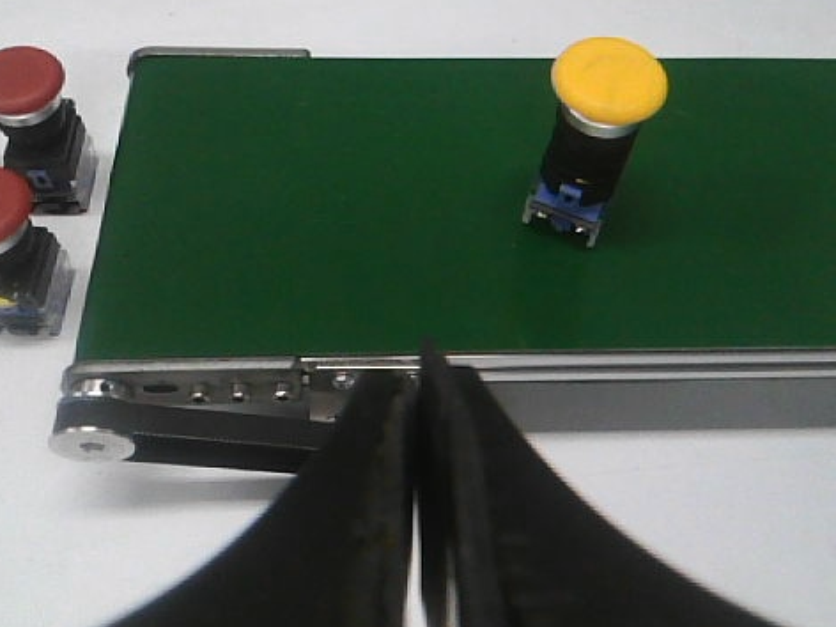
Prompt: Before I do anything, I need to know how wide the yellow button at <608, 78> is. I need it in mm.
Response: Around 37 mm.

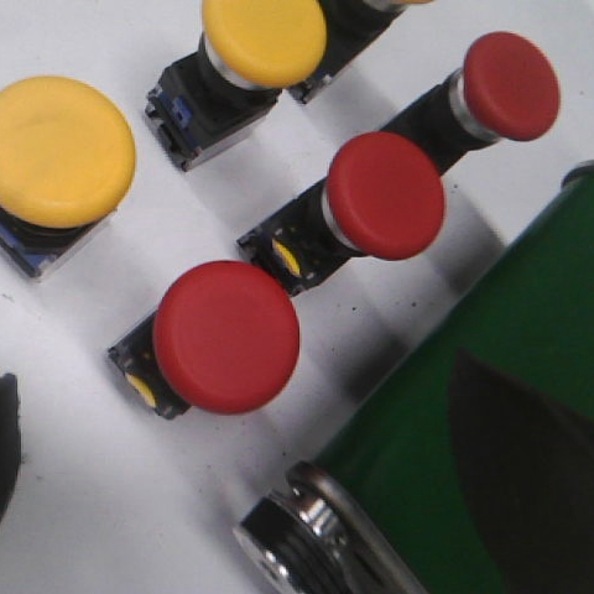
Prompt: Before I do anything, I need to know how wide the red button at <225, 327> is. I need it in mm.
Response: Around 38 mm.

